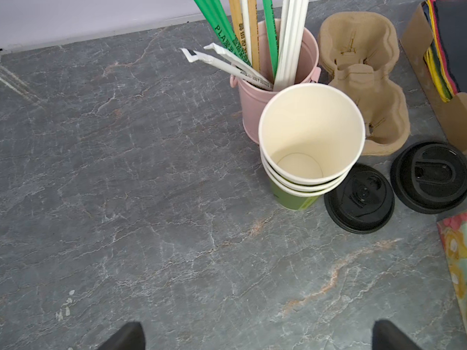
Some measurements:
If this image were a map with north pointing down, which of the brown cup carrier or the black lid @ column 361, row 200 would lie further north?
the black lid

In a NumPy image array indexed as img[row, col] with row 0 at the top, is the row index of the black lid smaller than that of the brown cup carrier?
no

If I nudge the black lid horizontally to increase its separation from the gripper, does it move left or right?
right

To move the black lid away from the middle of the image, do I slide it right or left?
right

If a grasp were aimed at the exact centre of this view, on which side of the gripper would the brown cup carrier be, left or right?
right

